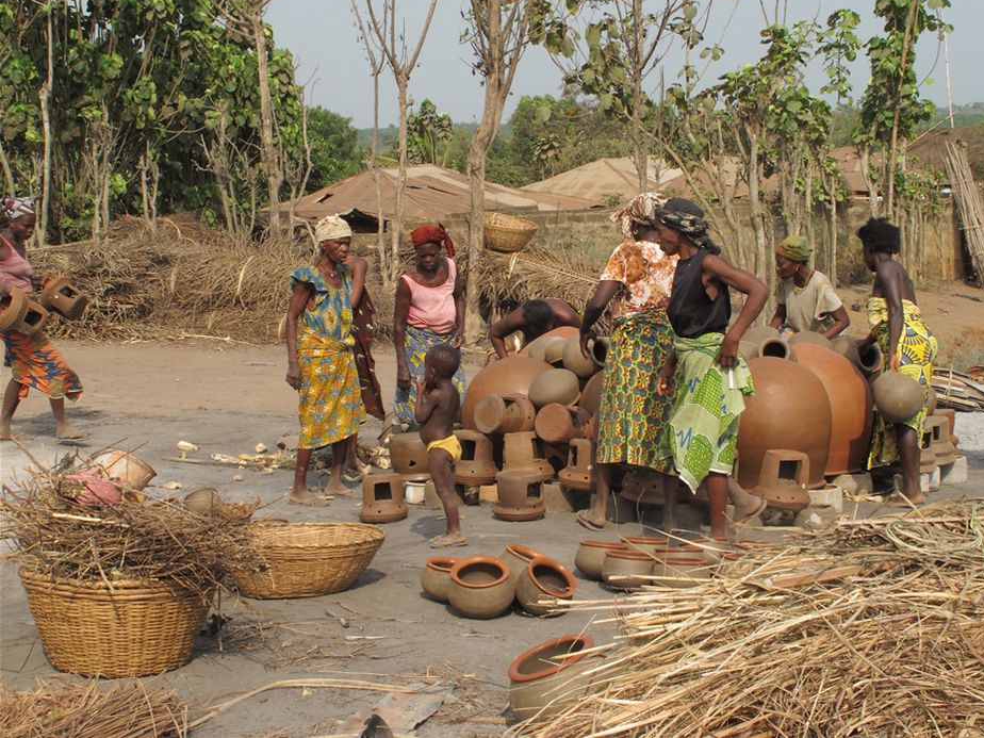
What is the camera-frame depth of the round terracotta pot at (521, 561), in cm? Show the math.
Edge pixels: (542, 554), (515, 584)
Real size across the view: about 17.2 cm
Apparent size = sqrt((542 - 515)^2 + (584 - 554)^2) = 40 px
Focal length: about 1120 px
Depth = focal length * real size / apparent size = 1120 * 17.2 / 40 = 481.6 cm
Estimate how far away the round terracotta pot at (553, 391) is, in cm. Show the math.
Edge pixels: (528, 390), (580, 389)
Real size across the view: about 31.3 cm
Apparent size = sqrt((580 - 528)^2 + (390 - 389)^2) = 52 px
Depth = focal length * real size / apparent size = 1120 * 31.3 / 52 = 674.2 cm
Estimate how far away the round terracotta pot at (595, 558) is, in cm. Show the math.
Edge pixels: (578, 545), (624, 545)
Real size across the view: about 20.3 cm
Apparent size = 624 - 578 = 46 px
Depth = focal length * real size / apparent size = 1120 * 20.3 / 46 = 494.3 cm
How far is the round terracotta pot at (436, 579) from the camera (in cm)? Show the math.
Edge pixels: (445, 556), (435, 601)
Real size across the view: about 20.0 cm
Apparent size = sqrt((445 - 435)^2 + (601 - 556)^2) = 46 px
Depth = focal length * real size / apparent size = 1120 * 20.0 / 46 = 487.0 cm
